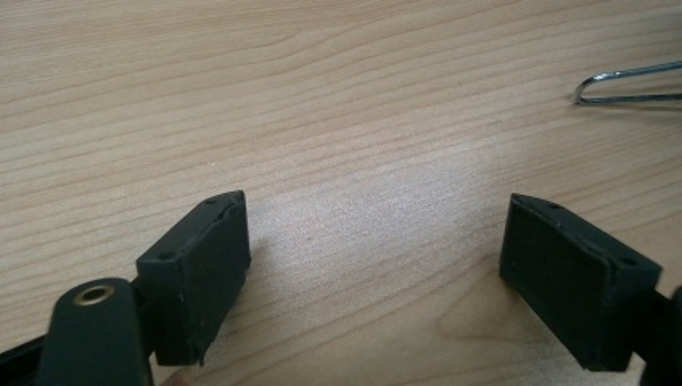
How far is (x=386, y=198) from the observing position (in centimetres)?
11.3

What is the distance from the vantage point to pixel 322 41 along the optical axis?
149mm

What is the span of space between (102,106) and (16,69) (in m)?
0.04

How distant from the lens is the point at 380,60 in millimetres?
143

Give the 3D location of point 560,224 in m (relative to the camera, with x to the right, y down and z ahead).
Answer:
(0.045, 0.006, 0.072)

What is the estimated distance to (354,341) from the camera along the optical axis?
0.306 feet

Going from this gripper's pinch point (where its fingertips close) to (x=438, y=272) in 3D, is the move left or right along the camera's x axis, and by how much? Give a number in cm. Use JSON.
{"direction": "right", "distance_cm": 1.9}

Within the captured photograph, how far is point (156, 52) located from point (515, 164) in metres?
0.15

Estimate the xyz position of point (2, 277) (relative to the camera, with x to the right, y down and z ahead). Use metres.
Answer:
(-0.098, 0.024, 0.101)

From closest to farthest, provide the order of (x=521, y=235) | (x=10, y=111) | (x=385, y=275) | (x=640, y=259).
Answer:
1. (x=640, y=259)
2. (x=521, y=235)
3. (x=385, y=275)
4. (x=10, y=111)

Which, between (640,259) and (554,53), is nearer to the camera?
(640,259)

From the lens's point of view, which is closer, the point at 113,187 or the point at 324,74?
the point at 113,187

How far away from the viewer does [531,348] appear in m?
0.09

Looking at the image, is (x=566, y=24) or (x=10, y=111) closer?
(x=10, y=111)

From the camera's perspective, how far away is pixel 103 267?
0.337ft

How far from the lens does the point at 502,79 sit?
0.14 meters

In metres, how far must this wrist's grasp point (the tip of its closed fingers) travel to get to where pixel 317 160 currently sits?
0.03

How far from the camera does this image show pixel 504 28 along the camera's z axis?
0.505 feet

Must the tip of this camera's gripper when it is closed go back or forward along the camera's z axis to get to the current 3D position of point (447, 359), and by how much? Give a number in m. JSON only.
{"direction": "back", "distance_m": 0.022}

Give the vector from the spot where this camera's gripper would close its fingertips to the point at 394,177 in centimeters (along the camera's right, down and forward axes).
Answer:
(0.8, -1.3, 0.3)

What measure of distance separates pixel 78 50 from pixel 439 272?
0.17 metres

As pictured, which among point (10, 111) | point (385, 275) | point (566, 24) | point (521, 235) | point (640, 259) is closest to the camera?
point (640, 259)

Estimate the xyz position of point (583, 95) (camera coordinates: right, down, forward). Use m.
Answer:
(0.094, -0.038, 0.135)

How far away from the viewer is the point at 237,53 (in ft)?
0.47

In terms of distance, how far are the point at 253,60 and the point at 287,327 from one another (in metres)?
0.10

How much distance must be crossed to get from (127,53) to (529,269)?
166mm

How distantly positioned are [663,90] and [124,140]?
0.20 meters
